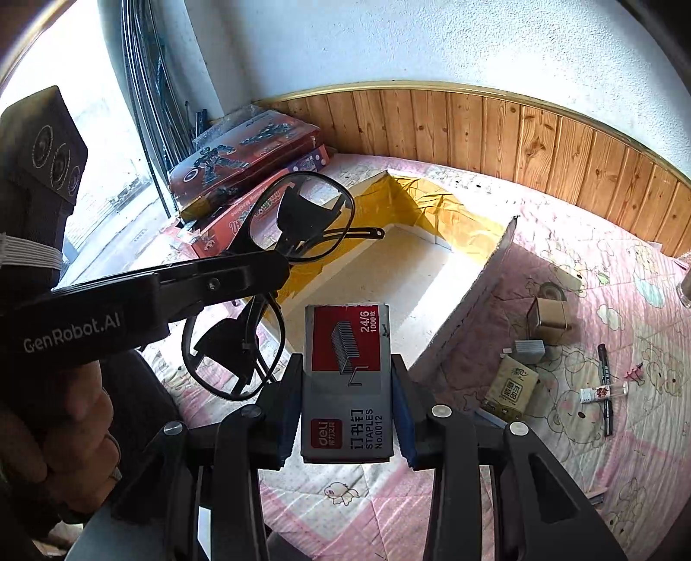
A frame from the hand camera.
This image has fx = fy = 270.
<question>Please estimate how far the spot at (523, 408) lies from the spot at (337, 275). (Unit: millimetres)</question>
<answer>328 mm.</answer>
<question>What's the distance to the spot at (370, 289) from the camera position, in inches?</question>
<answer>15.7 in.</answer>
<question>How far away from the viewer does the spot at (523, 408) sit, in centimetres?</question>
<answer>21.7 cm.</answer>
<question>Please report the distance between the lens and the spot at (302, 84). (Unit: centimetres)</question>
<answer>65.0 cm.</answer>
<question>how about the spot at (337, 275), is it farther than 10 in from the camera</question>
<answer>Yes.</answer>
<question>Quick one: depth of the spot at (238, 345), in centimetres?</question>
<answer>14.9 cm.</answer>
